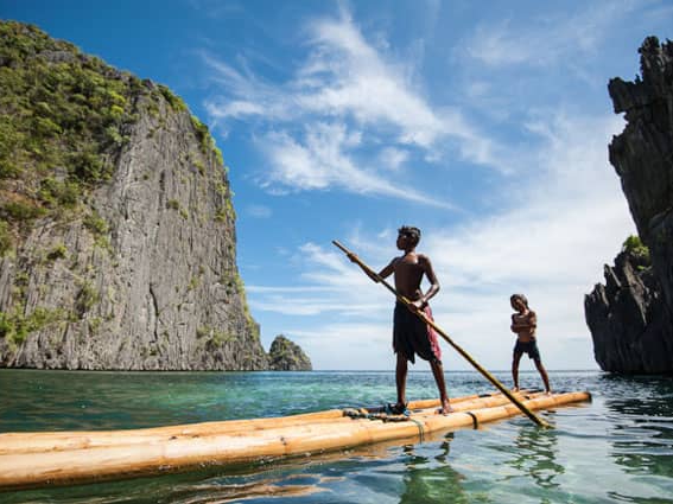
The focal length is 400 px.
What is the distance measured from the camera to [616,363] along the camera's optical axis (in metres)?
41.9

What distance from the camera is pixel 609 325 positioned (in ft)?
141

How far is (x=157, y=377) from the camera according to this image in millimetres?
26884

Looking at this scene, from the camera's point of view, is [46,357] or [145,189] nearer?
[46,357]

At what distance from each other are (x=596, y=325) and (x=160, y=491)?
176 ft

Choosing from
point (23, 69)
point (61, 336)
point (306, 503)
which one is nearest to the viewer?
point (306, 503)

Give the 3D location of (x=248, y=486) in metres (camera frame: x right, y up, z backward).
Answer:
(-0.70, -1.87, -3.14)

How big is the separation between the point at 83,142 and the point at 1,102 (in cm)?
815

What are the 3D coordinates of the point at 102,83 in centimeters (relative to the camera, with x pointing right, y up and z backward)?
(-3096, 2227, -5148)

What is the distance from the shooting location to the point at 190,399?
1179cm

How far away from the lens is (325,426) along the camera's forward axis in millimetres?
4557

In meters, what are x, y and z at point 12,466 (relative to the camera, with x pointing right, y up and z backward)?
(-2.23, -1.48, -2.65)

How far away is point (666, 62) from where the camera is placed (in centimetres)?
3062

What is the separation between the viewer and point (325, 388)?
2077 centimetres

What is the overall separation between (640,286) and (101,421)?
4756 centimetres

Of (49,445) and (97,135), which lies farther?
(97,135)

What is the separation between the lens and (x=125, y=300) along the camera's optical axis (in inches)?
1635

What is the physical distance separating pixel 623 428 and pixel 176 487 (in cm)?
675

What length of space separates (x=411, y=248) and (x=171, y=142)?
182ft

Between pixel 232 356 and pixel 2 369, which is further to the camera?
pixel 232 356

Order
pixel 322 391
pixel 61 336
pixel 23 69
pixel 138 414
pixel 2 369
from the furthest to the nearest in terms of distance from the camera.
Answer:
1. pixel 23 69
2. pixel 61 336
3. pixel 2 369
4. pixel 322 391
5. pixel 138 414

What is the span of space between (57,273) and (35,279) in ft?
6.34

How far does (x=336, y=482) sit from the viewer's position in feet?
10.9
